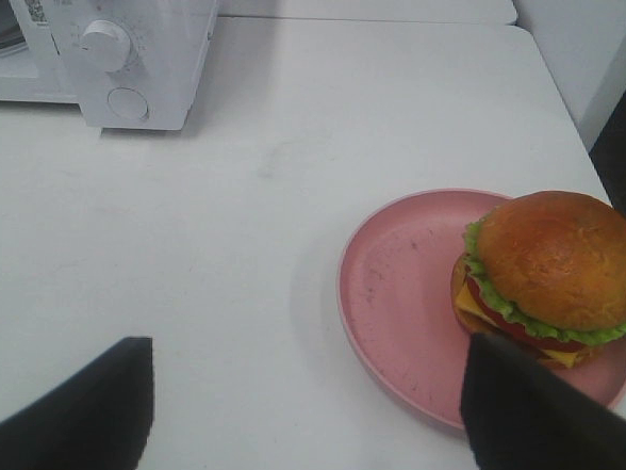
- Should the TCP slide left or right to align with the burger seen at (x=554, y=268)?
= right
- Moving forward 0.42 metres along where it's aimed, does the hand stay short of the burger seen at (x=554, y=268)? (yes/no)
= no
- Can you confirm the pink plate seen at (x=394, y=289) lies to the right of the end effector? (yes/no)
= yes
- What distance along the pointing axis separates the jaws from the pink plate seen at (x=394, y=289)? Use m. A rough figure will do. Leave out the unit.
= 0.26
